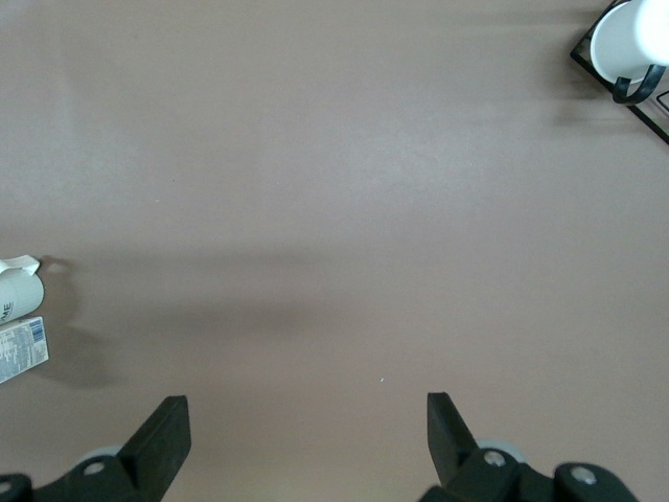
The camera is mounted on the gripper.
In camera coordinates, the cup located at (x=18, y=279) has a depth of 23 inches.
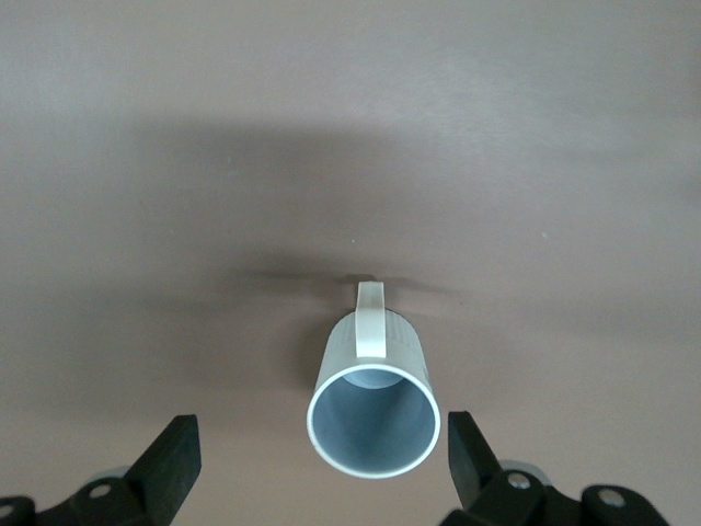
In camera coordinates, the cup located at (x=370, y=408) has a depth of 13 inches.
